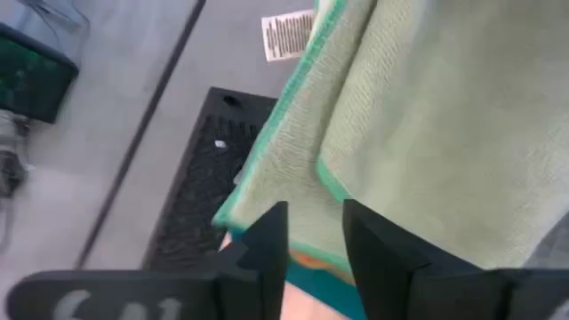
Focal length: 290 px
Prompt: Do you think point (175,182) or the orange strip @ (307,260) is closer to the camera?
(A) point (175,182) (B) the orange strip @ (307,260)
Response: (B)

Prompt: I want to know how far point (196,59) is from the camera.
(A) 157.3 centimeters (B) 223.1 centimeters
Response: (A)

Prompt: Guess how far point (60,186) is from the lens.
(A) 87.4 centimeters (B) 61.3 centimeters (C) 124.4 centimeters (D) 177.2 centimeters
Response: (D)

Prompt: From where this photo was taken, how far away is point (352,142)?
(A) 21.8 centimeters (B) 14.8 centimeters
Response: (B)

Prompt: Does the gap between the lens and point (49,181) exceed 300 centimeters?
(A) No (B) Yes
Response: (A)

